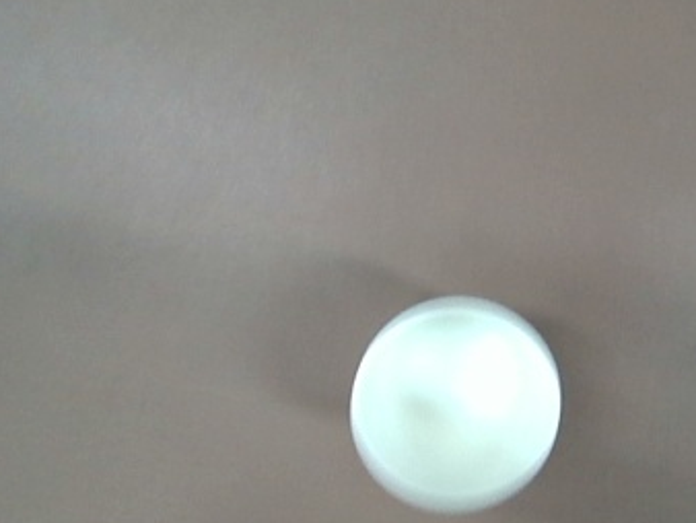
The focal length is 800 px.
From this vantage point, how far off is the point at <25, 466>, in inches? About 15.5 in.
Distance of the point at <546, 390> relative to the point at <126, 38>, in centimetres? About 24.5 cm.
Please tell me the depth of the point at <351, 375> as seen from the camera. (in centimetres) About 37.8 cm.
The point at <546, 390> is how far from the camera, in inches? About 11.1 in.
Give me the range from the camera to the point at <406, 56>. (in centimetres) About 36.8 cm.
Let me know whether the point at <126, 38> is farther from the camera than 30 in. Nope.
